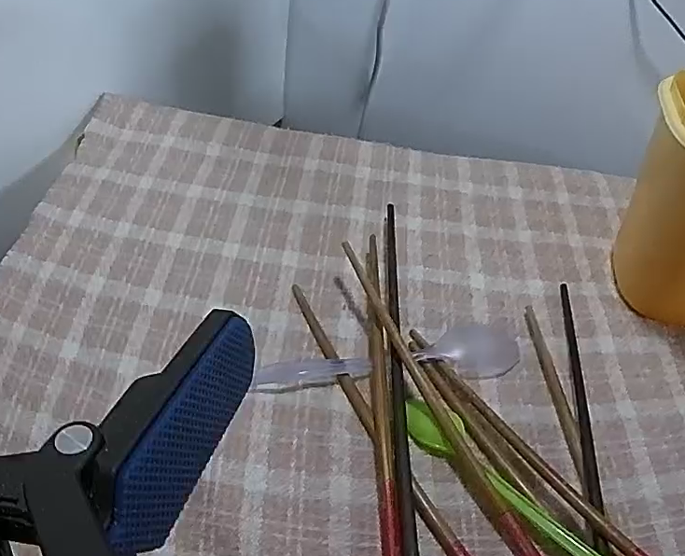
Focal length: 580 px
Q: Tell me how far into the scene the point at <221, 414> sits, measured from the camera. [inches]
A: Around 4.2 in
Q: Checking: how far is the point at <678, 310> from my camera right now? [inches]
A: Around 12.7 in
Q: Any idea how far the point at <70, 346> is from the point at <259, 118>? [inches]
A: Around 17.2 in
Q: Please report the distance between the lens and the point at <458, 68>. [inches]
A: Around 21.4 in
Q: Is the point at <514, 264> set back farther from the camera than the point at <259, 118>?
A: No
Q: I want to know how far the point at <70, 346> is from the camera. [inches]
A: Around 11.7 in
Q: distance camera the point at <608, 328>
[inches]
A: Around 13.1 in
